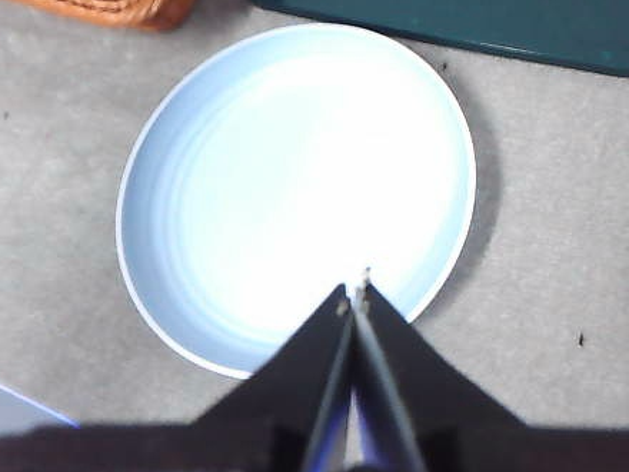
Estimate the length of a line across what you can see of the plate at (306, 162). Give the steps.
Actual span ~ 19.6 cm
Edge pixels: (118, 249), (468, 133)
Apparent span = sqrt((468 - 118)**2 + (249 - 133)**2) = 369 px
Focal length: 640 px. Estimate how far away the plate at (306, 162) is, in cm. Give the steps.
Depth = focal length * actual span / apparent span = 640 * 19.6 / 369 = 34.0 cm
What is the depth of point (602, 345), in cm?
29.6
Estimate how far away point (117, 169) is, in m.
0.403
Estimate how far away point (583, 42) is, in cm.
34.7
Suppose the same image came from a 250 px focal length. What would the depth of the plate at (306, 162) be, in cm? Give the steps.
Depth = focal length * actual span / apparent span = 250 * 19.6 / 369 = 13.3 cm
